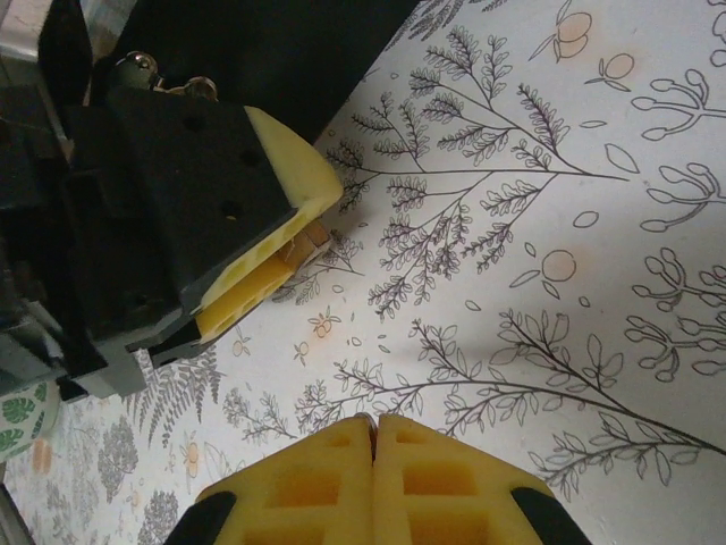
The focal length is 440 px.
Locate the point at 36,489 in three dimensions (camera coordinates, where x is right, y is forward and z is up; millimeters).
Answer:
(-326, 433, -215)

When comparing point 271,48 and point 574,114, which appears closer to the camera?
point 574,114

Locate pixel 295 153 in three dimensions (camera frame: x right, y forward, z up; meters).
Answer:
(-0.021, 0.129, 0.034)

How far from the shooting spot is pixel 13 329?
3.12 inches

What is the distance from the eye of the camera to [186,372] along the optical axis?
25.6cm

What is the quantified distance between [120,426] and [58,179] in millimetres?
276

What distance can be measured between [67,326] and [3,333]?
0.59 inches

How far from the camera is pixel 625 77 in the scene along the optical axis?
11.5 cm

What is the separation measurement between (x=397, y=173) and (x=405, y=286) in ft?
0.14

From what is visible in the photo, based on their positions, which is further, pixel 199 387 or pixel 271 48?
pixel 199 387

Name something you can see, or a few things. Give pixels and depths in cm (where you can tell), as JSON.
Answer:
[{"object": "padlock", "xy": [307, 241], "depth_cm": 15.4}, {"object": "key", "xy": [370, 422]}]

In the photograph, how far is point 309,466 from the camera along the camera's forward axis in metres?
0.07

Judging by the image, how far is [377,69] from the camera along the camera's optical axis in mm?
182

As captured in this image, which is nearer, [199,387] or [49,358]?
[49,358]

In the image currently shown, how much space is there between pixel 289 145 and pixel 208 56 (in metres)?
0.06

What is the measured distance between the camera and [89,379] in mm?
111

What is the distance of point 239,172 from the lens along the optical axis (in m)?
0.12

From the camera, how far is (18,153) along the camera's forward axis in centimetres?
8.6
